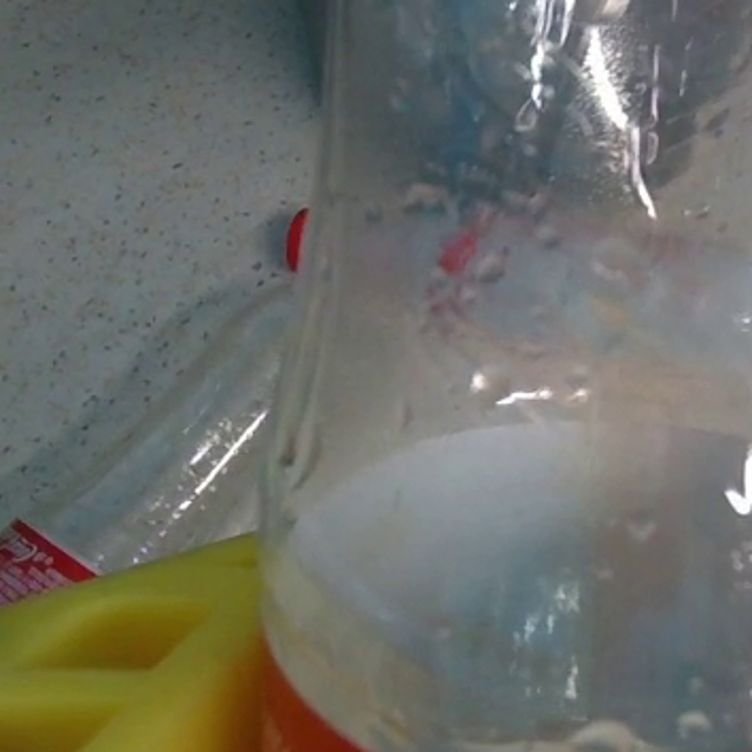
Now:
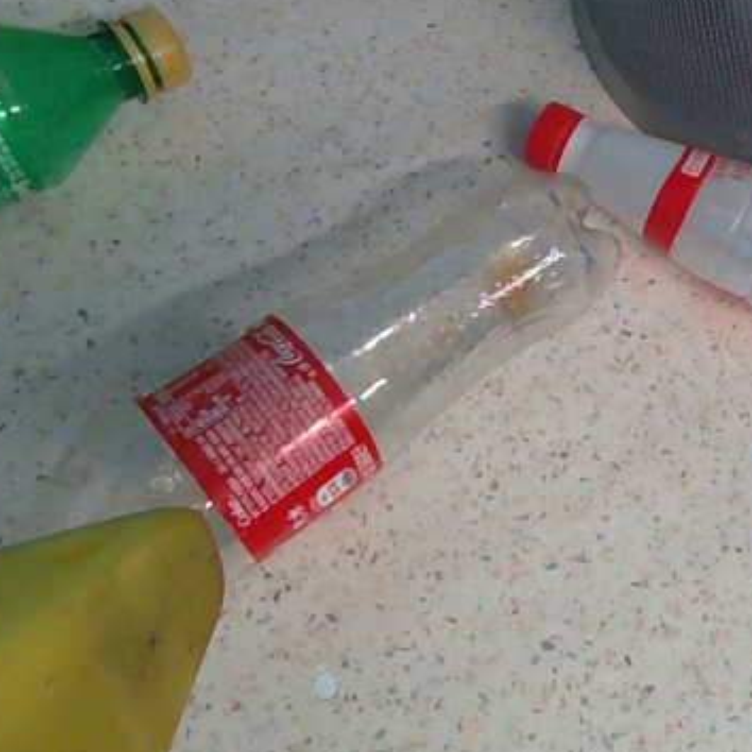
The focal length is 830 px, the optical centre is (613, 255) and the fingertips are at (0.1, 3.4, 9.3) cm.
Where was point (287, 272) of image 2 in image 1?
[72, 461]
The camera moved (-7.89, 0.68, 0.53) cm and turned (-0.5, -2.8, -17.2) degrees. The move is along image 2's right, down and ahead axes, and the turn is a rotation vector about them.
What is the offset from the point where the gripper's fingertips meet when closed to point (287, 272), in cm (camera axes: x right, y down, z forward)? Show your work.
Same point in image 1: (72, 461)
Lens distortion: small
Corrected for the turn = (72, 461) rotated by (0.5, 2.8, 17.2) degrees = (94, 290)
Parallax in x = 94 - 287 = -193 px
Pixels from centre = 94 - 613 = -519 px
Depth = (focal length × move right - pixels from centre × move ahead) / parallax = (830 × (-7.89) - (-519) × 0.53) / (-193) = (-6548.7 - (-275.07)) / (-193) = -6273.63 / (-193) = 32.5 cm
Right of the camera = (x - centre x) × depth / focal length = (287 - 613) × 32.5 / 830 = -12.8 cm
Down from the camera = (y - centre y) × depth / focal length = (272 - 255) × 32.5 / 830 = 0.7 cm
Offset = (right, down, depth) - fingertips = (-12.8, 0.7, 32.5) - (0.1, 3.4, 9.3) = (-12.9, -2.7, 23.2) cm
Would closing now pinch that exact spot? no
